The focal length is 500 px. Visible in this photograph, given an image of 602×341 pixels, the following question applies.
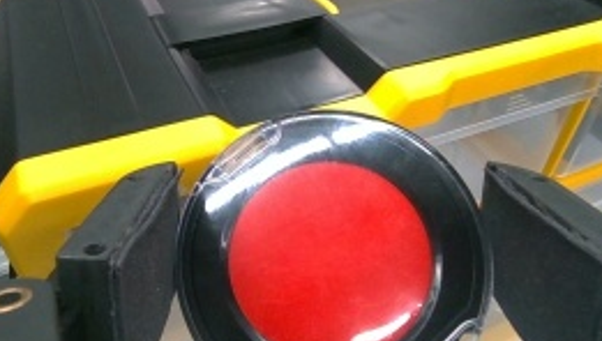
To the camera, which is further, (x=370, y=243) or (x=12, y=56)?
(x=12, y=56)

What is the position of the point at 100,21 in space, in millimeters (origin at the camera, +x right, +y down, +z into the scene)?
(-86, -64, 211)

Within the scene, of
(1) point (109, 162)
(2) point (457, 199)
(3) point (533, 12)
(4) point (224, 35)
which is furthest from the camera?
(3) point (533, 12)

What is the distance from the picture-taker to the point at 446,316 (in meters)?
0.082

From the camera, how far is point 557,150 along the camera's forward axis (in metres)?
0.277

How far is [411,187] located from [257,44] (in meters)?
0.144

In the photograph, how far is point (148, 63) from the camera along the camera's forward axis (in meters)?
0.186

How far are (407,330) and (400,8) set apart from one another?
181mm

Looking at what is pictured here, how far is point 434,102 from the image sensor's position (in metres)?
0.186

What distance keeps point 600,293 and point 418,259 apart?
2.6cm

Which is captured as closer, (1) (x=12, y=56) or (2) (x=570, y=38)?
(1) (x=12, y=56)

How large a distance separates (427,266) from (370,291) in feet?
0.035

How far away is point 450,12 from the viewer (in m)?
0.228

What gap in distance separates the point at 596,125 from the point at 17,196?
0.280 m

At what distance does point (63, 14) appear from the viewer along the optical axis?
0.217 m

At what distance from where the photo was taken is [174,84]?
17.6 centimetres

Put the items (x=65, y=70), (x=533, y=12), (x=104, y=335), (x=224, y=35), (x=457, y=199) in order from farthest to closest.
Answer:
1. (x=533, y=12)
2. (x=224, y=35)
3. (x=65, y=70)
4. (x=457, y=199)
5. (x=104, y=335)

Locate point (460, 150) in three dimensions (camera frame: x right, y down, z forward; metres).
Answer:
(0.072, -0.009, 0.231)

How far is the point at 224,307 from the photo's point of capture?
0.080 metres

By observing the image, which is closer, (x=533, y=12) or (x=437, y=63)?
(x=437, y=63)

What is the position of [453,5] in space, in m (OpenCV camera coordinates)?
(0.070, -0.076, 0.234)

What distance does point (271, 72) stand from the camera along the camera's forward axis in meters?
0.200
